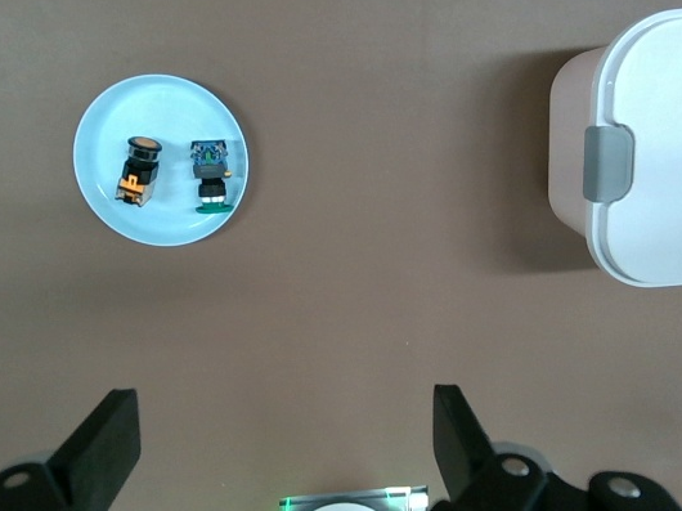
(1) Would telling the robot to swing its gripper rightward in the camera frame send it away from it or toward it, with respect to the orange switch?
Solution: Away from it.
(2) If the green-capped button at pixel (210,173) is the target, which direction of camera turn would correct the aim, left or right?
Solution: Left.
